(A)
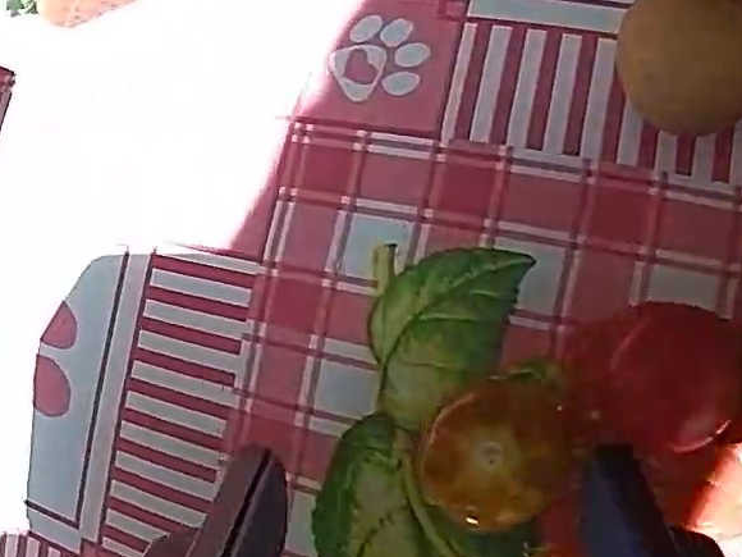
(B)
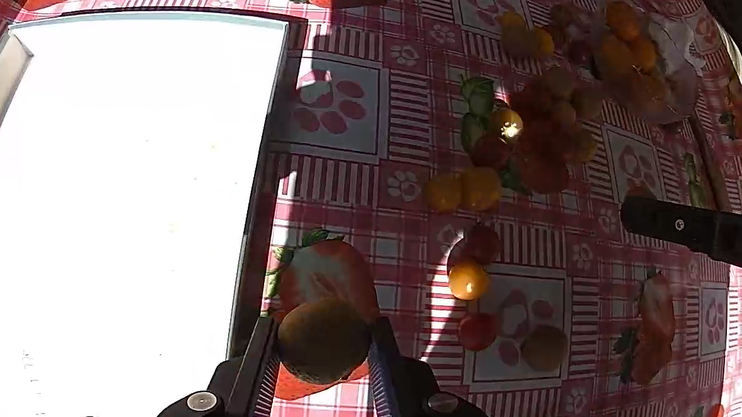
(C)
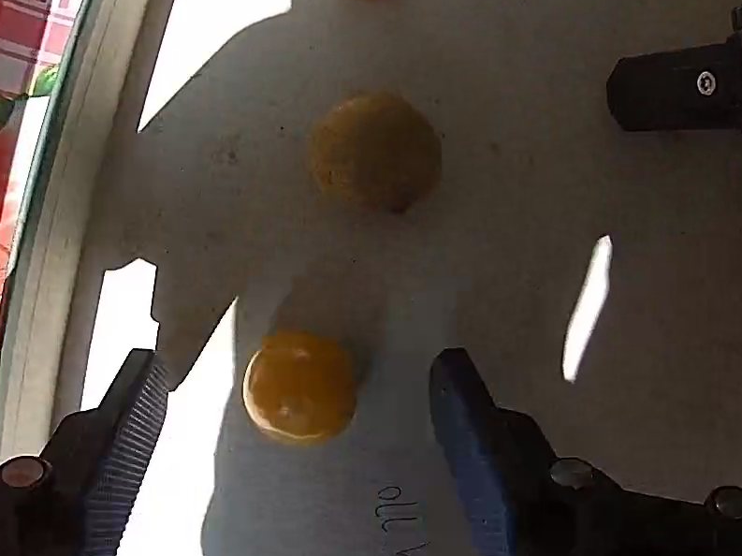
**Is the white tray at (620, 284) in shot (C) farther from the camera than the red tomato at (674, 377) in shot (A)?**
Yes.

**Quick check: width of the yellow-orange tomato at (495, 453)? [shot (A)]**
25 mm.

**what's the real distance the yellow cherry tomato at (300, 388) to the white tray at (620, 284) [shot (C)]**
90 mm.

